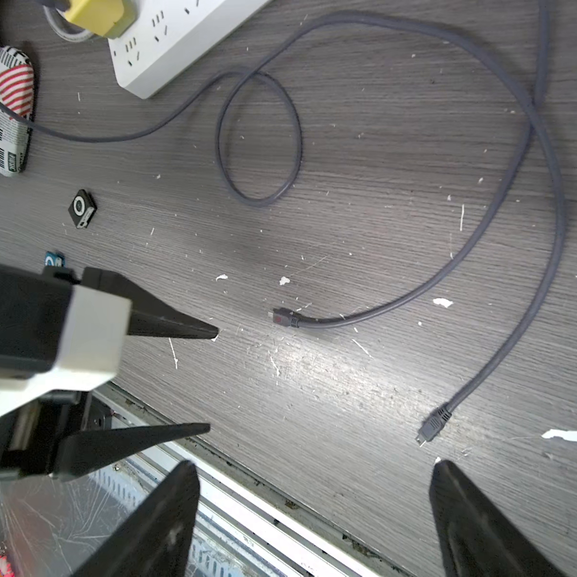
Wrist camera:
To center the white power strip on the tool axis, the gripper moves 133 mm left and 155 mm up.
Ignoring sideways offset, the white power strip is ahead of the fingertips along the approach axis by 293 mm.
